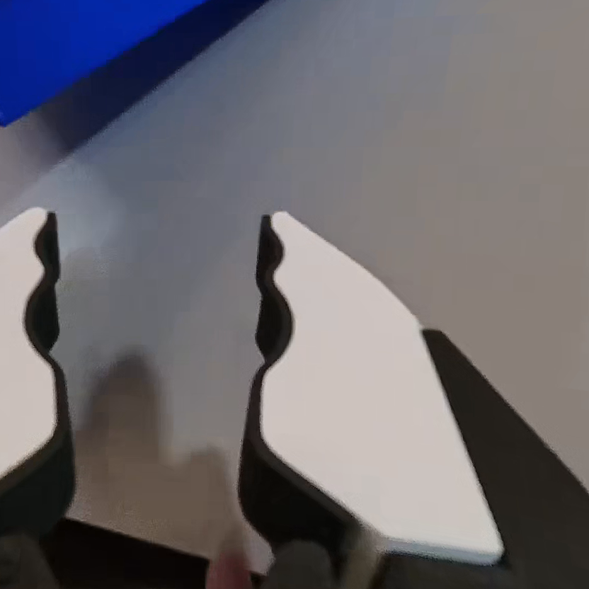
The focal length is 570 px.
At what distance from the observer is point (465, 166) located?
21.4cm

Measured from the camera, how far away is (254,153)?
9.62 inches

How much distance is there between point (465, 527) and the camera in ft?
0.240

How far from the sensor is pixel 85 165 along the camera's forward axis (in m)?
0.275

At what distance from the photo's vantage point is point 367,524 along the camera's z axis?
0.071m

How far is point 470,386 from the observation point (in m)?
0.093

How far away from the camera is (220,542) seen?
179 mm

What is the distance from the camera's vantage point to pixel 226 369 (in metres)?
0.204
